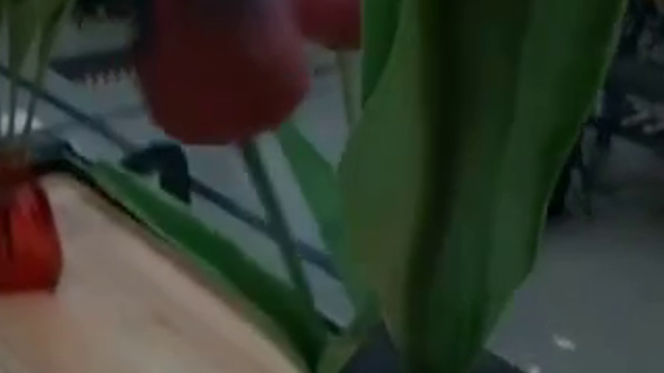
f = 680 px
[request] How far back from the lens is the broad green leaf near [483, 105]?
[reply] 0.07 m
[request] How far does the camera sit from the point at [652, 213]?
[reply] 2.61 m
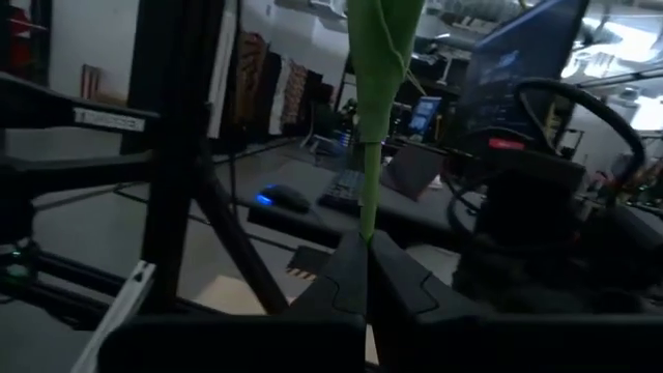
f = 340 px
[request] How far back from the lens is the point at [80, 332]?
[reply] 0.37 m
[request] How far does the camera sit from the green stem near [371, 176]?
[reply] 0.11 m
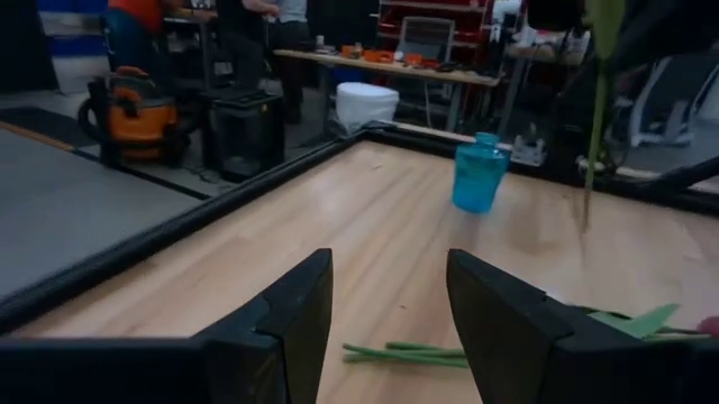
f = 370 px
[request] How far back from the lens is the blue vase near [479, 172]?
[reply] 0.46 m
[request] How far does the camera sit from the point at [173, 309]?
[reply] 0.29 m
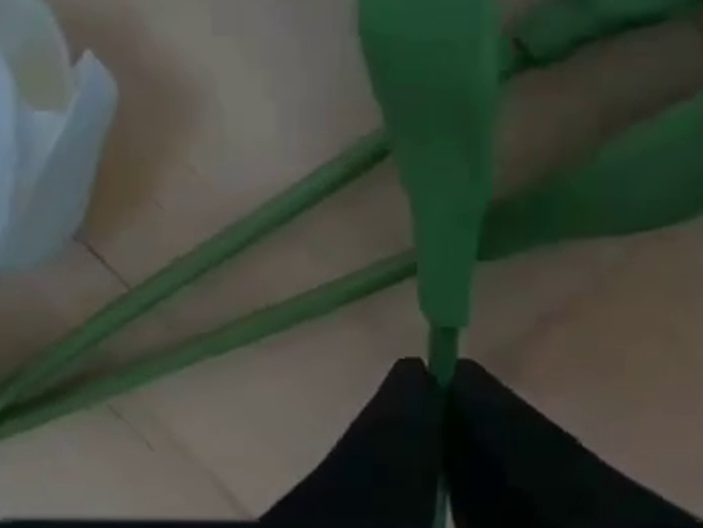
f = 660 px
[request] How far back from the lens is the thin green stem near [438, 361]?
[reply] 0.10 m
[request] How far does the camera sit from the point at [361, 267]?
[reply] 0.11 m
